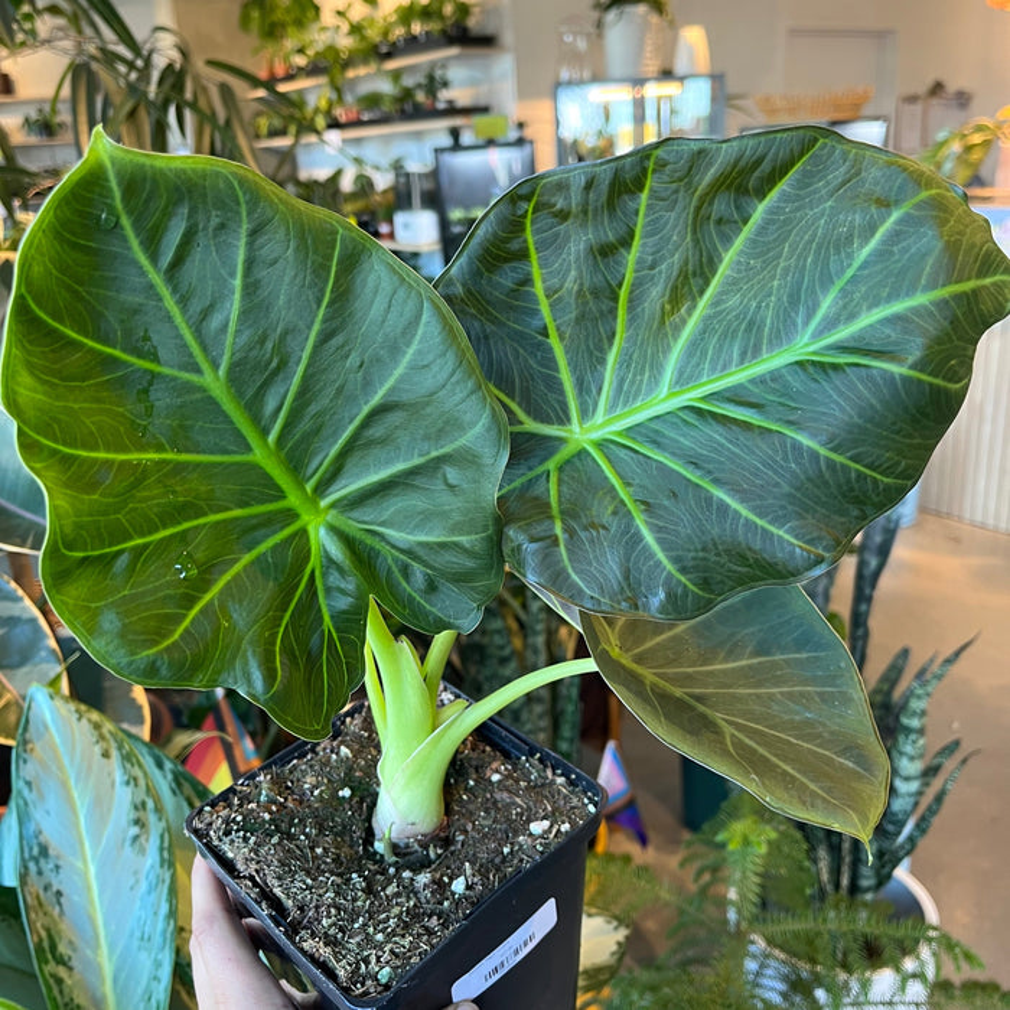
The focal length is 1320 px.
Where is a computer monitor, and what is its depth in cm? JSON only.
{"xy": [475, 183], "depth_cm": 449.6}
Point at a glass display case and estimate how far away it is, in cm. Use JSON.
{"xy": [635, 113], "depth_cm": 407.3}
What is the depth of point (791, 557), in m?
1.496
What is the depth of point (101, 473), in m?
1.456
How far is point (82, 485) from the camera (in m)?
1.452
